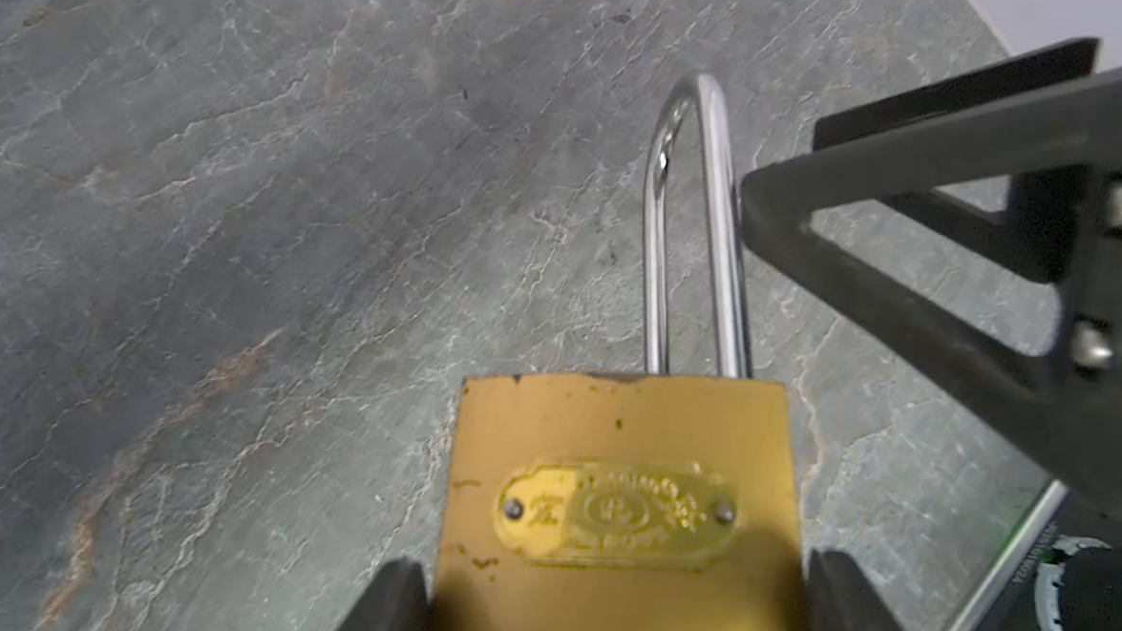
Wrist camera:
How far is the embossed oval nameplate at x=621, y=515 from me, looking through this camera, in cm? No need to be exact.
9
